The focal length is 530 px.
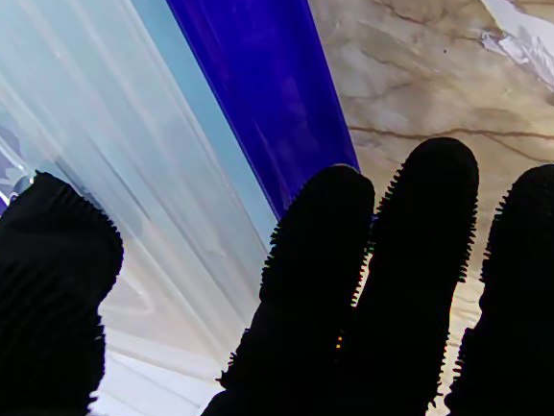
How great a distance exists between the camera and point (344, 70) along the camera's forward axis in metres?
0.146

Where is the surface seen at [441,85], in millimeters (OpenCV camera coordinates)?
(42, -31, 133)

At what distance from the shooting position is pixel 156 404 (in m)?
0.455

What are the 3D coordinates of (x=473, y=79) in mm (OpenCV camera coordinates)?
(49, -32, 126)

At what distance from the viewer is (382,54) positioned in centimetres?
13.5

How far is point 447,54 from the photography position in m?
0.125

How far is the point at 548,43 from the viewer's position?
10.9 cm

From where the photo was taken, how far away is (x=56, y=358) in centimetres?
8.2

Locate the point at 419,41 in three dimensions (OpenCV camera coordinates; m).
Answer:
(0.035, -0.041, 0.127)

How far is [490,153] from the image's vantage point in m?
0.140

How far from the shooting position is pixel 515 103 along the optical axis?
124mm

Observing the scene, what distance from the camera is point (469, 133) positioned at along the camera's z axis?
0.138 m
